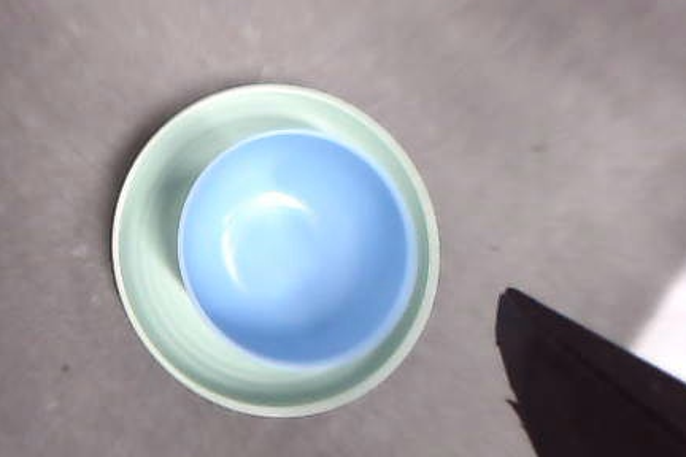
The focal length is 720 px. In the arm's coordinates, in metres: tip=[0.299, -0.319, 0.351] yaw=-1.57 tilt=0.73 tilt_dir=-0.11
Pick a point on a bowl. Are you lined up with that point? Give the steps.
Bowl: pixel (297, 243)
Where the gripper would land if lowered straight down: (188, 387)
Error right in the picture ≈ 0.069 m
Error up in the picture ≈ 0.088 m
Picture right, in the arm's axes = (cos(yaw), sin(yaw)) = (cos(-1.57), sin(-1.57)) = (0.001, -1.000)
Picture up, in the arm's axes = (-sin(yaw), cos(yaw)) = (1.000, 0.001)
Move = error right * picture right + error up * picture up = 0.069 * (0.001, -1.000) + 0.088 * (1.000, 0.001) = (0.088, -0.069) m
New position = tip + move = (0.299, -0.319) + (0.088, -0.069) = (0.387, -0.388) m
Distance to move = sqrt(0.088^2 + (-0.069)^2) = 0.112 m
Lined up (within 0.02 m)? 0.112 >= 0.02, so no
